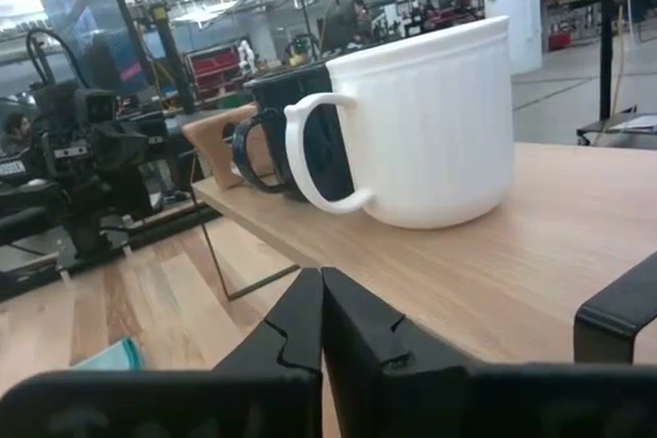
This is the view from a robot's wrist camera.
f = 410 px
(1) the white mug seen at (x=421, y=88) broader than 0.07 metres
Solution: Yep.
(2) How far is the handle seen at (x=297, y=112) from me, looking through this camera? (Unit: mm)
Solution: Looks like 181 millimetres.
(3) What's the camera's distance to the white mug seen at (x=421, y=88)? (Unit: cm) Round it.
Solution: Depth: 17 centimetres.
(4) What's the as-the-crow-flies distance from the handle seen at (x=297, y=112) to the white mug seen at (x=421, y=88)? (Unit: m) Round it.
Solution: My estimate is 0.05 metres.
